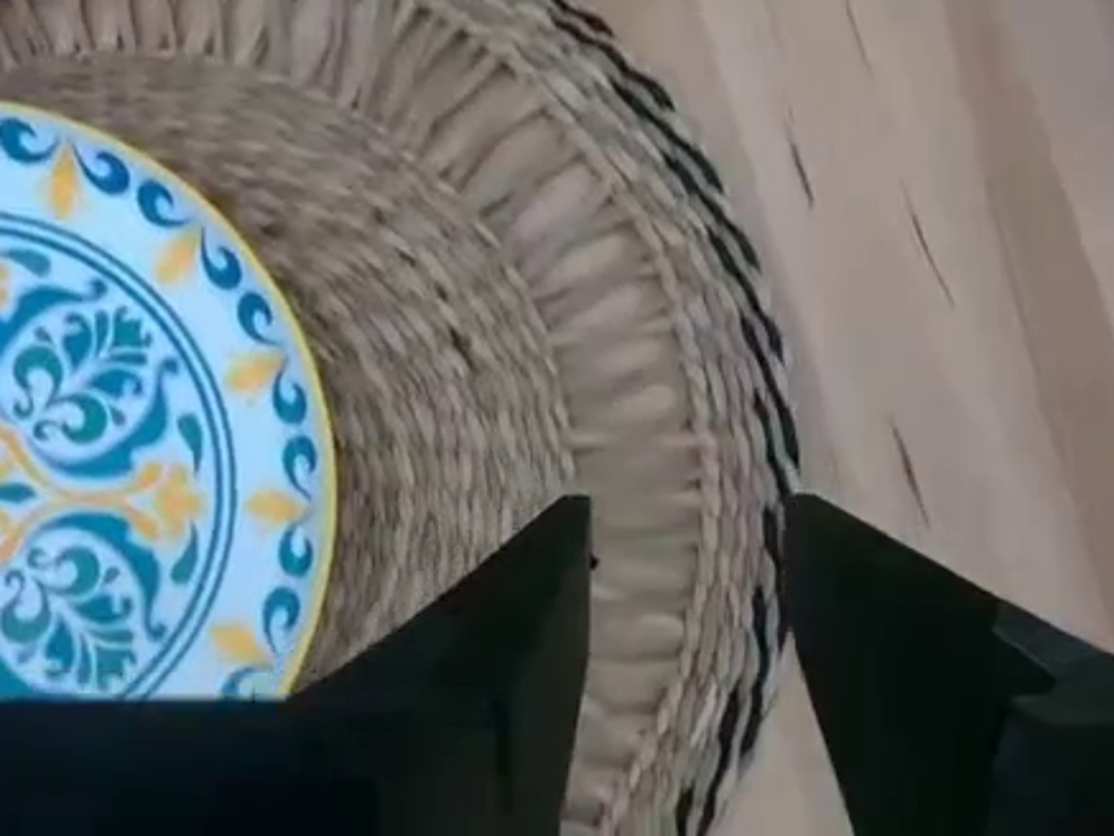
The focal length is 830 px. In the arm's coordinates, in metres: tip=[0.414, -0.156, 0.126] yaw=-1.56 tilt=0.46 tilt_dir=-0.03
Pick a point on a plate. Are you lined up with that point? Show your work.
Plate: pixel (59, 452)
Where the gripper would land: (639, 491)
Gap right in the picture ≈ -0.155 m
Gap up in the picture ≈ 0.011 m
Picture right, in the arm's axes = (cos(yaw), sin(yaw)) = (cos(-1.56), sin(-1.56)) = (0.011, -1.000)
Picture up, in the arm's axes = (-sin(yaw), cos(yaw)) = (1.000, 0.011)
Move = gap right · picture right + gap up · picture up = -0.155 · (0.011, -1.000) + 0.011 · (1.000, 0.011) = (0.009, 0.155) m
Target = tip + move = (0.414, -0.156) + (0.009, 0.155) = (0.423, -0.001) m
Distance to move = √(0.009² + 0.155²) = 0.155 m
Lined up (within 0.02 m)? 0.155 ≥ 0.02, so no
